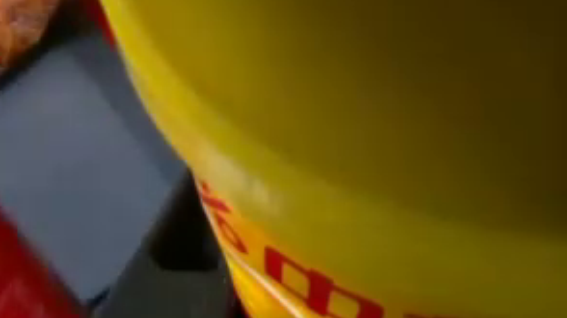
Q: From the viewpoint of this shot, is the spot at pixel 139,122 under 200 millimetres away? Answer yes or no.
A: no
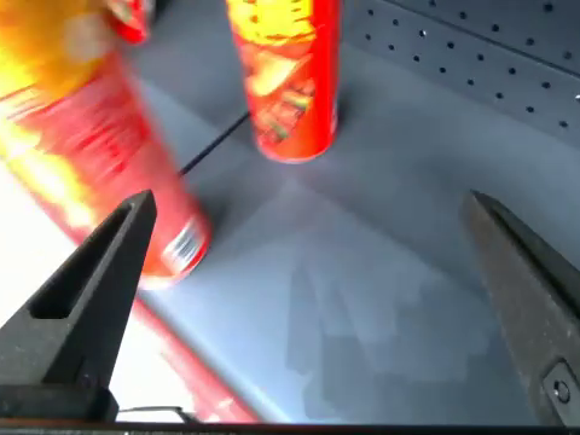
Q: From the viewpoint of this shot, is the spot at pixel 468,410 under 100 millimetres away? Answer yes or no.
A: no
